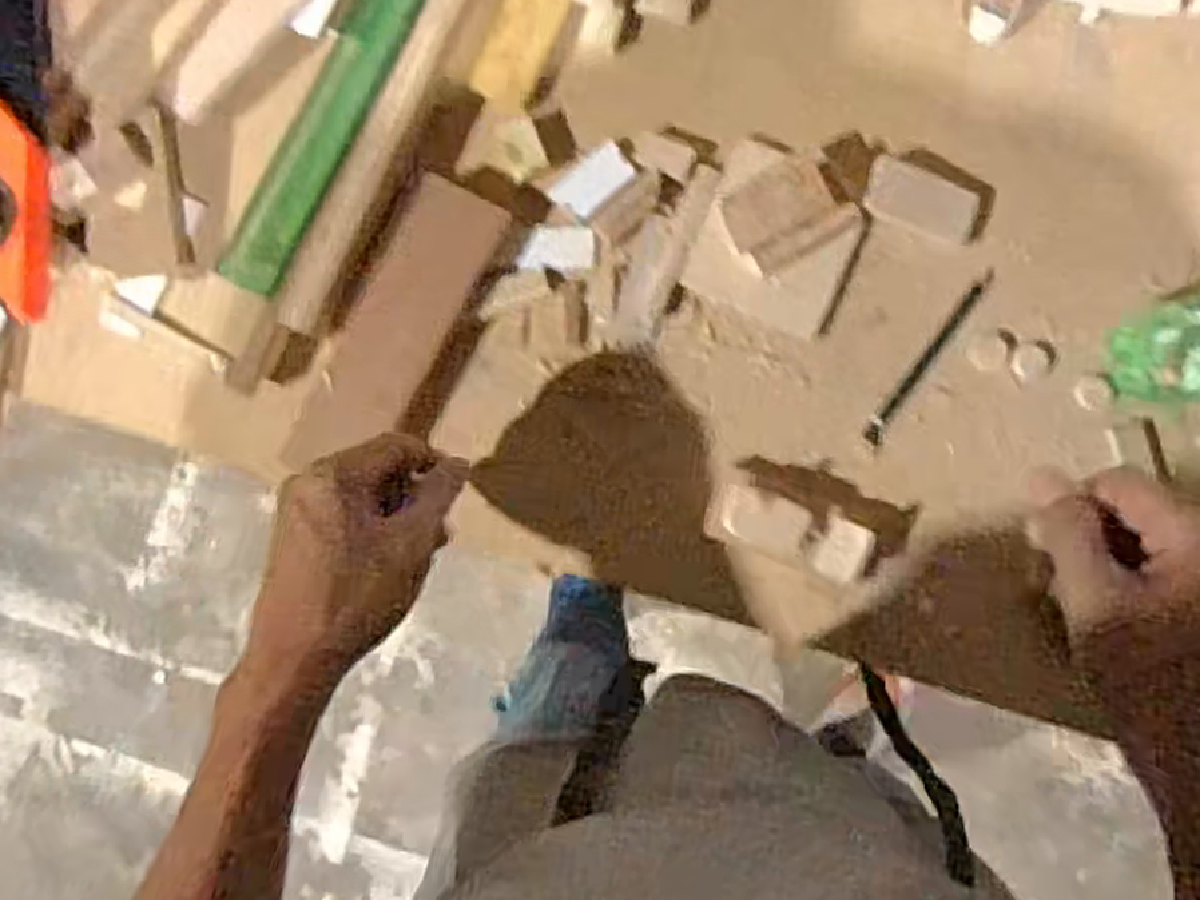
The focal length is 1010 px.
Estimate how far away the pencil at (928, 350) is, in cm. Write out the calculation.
Opposite edges: (991, 269), (866, 443)
Real size across the view ≈ 12.5 cm
Size in pixels = √((991 - 866)² + (443 - 269)²) = 214 px
Depth = focal length × real size / size in pixels = 1010 × 12.5 / 214 = 59.0 cm
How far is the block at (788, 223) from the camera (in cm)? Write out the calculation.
Opposite edges: (732, 248), (832, 181)
Real size across the view ≈ 7.0 cm
Size in pixels = √((832 - 732)² + (248 - 181)²) = 120 px
Depth = focal length × real size / size in pixels = 1010 × 7.0 / 120 = 58.9 cm
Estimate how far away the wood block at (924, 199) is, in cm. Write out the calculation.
Opposite edges: (868, 177), (981, 218)
Real size across the view ≈ 7.0 cm
Size in pixels = √((981 - 868)² + (218 - 177)²) = 120 px
Depth = focal length × real size / size in pixels = 1010 × 7.0 / 120 = 58.9 cm
